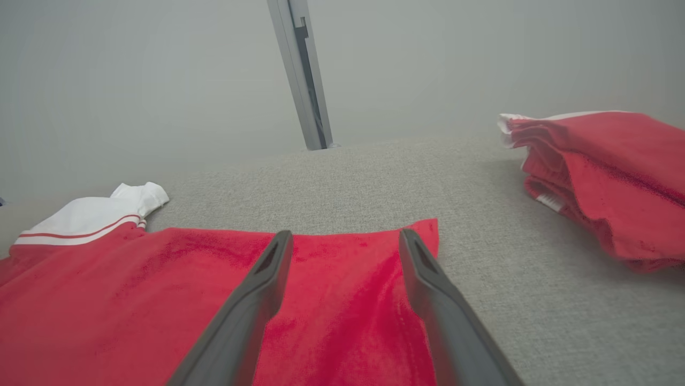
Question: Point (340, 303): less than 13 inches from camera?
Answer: Yes.

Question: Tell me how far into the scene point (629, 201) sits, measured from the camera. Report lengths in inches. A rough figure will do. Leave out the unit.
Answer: 6

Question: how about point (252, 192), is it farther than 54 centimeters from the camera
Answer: No.

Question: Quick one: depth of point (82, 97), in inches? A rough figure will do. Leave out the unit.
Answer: 24

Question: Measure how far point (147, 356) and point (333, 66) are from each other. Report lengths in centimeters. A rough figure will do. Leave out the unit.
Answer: 59

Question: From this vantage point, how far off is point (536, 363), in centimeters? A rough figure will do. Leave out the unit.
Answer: 12

